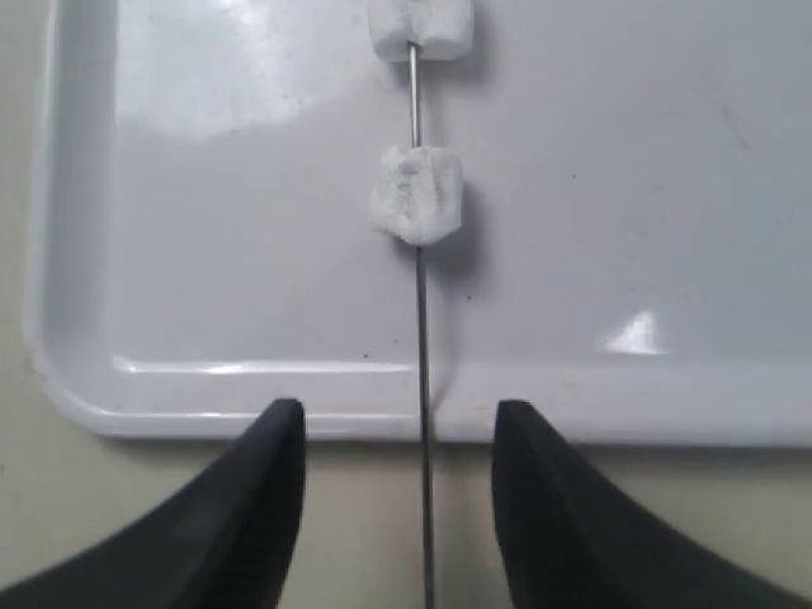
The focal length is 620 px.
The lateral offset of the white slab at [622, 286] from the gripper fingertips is 5.7 centimetres right.
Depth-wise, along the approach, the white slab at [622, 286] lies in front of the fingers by 4.8 centimetres.
